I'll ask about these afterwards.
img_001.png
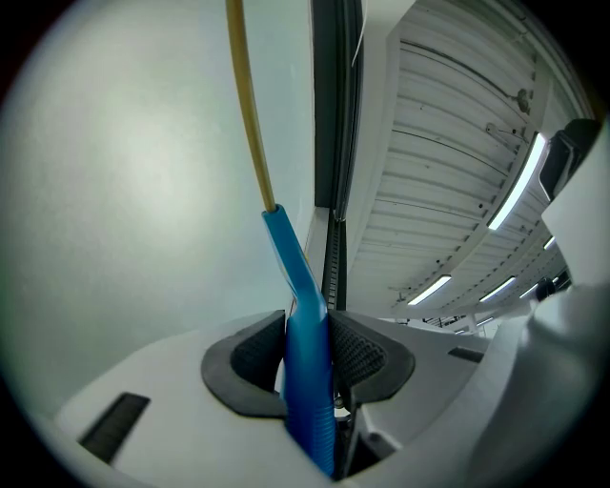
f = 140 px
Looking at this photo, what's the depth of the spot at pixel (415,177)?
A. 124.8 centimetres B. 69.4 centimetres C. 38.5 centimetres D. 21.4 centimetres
A. 124.8 centimetres
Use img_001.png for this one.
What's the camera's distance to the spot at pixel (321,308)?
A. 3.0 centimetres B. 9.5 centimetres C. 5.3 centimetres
B. 9.5 centimetres
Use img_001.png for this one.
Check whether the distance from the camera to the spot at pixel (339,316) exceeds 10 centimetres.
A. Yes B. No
B. No
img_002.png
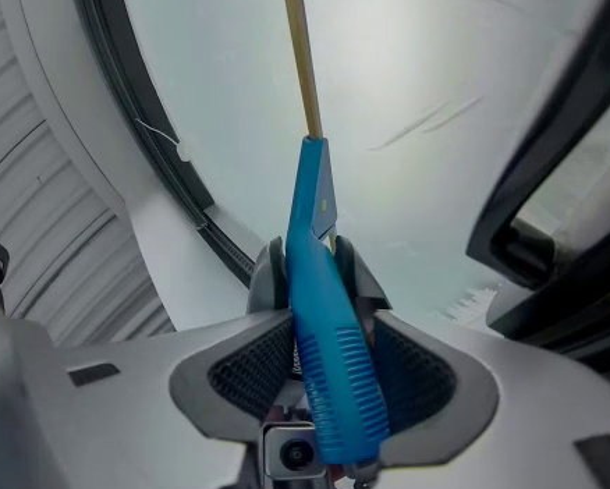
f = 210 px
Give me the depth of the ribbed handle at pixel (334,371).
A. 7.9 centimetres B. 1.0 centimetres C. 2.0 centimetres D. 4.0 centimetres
A. 7.9 centimetres
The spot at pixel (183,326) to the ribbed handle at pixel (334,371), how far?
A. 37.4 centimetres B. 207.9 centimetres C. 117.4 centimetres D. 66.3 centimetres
D. 66.3 centimetres
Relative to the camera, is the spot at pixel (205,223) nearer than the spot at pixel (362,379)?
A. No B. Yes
A. No
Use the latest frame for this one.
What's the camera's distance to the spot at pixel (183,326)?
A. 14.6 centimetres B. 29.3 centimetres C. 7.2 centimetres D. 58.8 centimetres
D. 58.8 centimetres
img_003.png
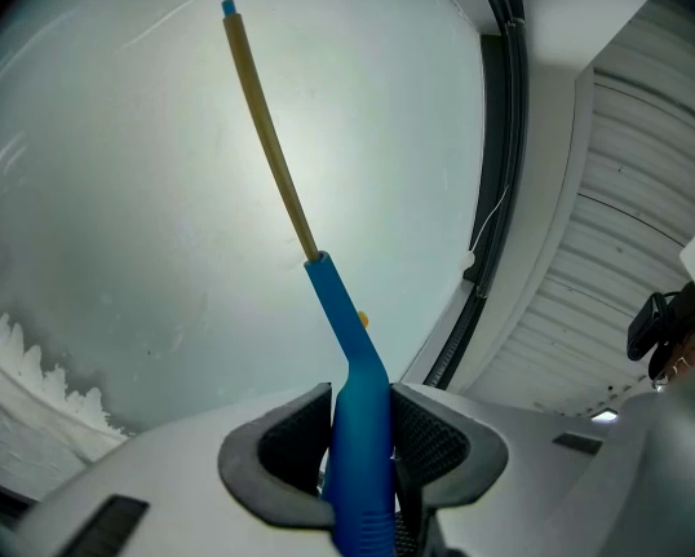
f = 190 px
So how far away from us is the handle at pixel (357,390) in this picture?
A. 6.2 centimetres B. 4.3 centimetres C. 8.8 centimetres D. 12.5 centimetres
C. 8.8 centimetres
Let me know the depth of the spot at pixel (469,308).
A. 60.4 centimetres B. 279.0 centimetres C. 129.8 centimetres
A. 60.4 centimetres
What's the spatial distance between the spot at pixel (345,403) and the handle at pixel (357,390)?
0.9 centimetres
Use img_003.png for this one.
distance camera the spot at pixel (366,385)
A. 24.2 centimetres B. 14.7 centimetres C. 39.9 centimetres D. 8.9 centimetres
D. 8.9 centimetres
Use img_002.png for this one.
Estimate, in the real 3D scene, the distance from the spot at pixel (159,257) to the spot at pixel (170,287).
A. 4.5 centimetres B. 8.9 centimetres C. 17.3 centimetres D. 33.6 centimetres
C. 17.3 centimetres
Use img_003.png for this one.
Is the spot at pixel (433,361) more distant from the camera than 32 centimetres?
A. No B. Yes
B. Yes
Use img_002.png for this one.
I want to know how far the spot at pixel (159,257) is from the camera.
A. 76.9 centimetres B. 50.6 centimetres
A. 76.9 centimetres
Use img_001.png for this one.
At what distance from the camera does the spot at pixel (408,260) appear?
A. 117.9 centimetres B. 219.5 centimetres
B. 219.5 centimetres
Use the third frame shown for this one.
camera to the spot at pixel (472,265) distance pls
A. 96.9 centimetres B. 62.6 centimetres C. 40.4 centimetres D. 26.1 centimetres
B. 62.6 centimetres
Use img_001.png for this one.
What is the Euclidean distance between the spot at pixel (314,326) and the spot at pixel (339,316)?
1.9 centimetres
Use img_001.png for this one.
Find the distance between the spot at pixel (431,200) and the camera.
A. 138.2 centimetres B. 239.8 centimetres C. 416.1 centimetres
A. 138.2 centimetres
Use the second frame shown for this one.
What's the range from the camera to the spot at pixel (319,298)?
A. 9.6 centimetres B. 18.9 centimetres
A. 9.6 centimetres
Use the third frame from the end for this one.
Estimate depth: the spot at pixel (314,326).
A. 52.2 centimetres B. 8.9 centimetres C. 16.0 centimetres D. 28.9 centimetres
B. 8.9 centimetres
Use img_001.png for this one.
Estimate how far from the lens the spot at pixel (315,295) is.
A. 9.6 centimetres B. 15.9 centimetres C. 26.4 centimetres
A. 9.6 centimetres
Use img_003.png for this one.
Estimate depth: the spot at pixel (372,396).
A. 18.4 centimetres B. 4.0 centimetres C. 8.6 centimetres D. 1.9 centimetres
C. 8.6 centimetres
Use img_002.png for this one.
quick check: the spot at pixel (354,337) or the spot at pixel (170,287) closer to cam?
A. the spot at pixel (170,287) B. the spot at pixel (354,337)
B. the spot at pixel (354,337)
